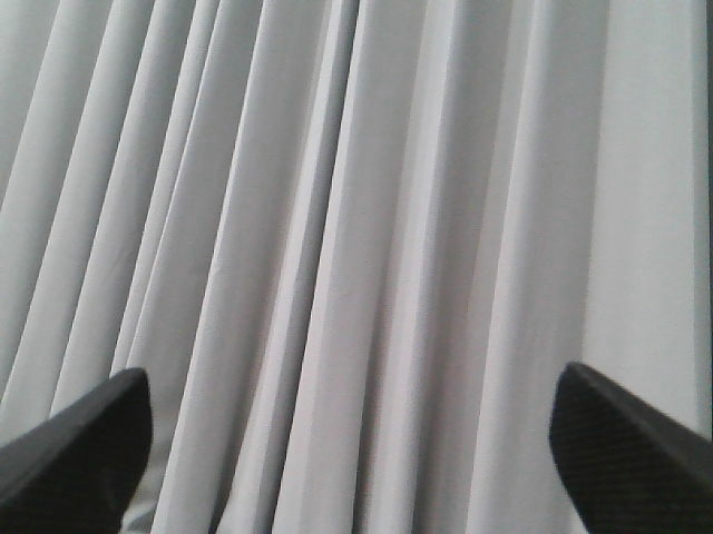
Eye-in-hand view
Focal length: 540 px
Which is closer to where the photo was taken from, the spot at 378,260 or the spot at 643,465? the spot at 643,465
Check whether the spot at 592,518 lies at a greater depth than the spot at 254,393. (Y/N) N
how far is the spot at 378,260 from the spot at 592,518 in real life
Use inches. 24.3 inches
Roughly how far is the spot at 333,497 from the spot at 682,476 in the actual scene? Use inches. 25.3 inches
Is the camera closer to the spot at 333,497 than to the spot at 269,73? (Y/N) Y
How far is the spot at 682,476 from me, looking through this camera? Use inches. 3.0 inches
